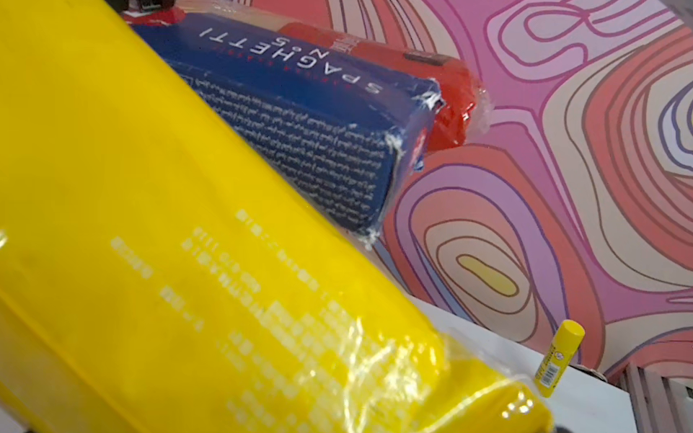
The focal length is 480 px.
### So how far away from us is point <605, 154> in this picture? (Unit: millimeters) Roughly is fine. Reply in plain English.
By my estimate, point <605, 154> is 621 mm from the camera.

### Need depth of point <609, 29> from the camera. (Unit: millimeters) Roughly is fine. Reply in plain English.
In this image, the depth of point <609, 29> is roughly 566 mm.

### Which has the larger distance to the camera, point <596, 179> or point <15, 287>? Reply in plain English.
Of point <596, 179> and point <15, 287>, the more remote from the camera is point <596, 179>.

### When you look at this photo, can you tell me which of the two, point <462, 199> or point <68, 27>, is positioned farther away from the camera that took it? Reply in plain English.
Between point <462, 199> and point <68, 27>, the object deeper in the scene is point <462, 199>.

